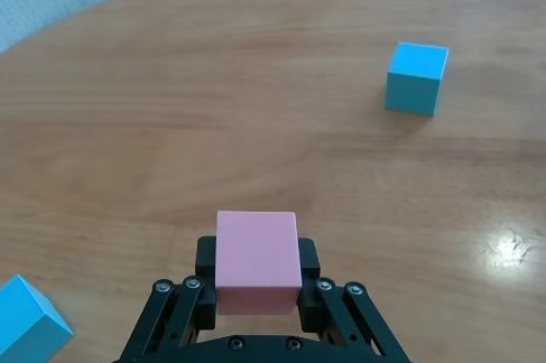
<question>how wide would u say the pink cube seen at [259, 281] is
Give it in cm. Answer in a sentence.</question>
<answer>The breadth of the pink cube seen at [259, 281] is about 2.8 cm.</answer>
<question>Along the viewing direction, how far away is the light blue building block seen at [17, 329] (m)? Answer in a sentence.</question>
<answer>From the lens, the light blue building block seen at [17, 329] is about 0.197 m away.</answer>
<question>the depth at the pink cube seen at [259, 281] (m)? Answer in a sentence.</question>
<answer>The distance from the camera to the pink cube seen at [259, 281] is 0.145 m.</answer>
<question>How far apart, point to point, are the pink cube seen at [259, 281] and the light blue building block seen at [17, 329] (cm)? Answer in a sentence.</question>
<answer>The actual distance between the pink cube seen at [259, 281] and the light blue building block seen at [17, 329] is close to 12.3 cm.</answer>
